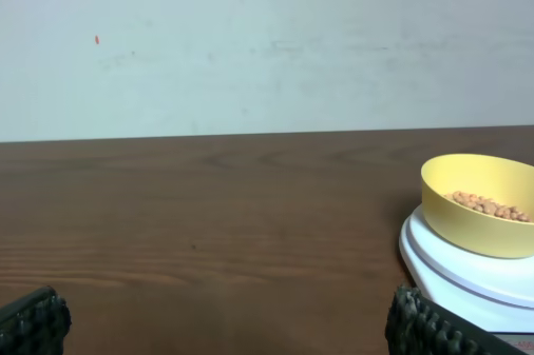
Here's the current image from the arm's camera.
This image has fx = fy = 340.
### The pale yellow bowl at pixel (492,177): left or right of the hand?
Right

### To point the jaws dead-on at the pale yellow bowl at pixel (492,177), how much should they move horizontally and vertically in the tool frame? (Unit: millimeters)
258 mm to the right and 63 mm down

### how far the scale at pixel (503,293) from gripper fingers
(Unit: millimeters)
About 268 mm

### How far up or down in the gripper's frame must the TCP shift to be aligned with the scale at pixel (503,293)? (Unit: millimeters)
112 mm down

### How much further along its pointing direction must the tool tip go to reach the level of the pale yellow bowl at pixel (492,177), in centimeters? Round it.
About 24 cm

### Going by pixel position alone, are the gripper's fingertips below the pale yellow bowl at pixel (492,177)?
Yes

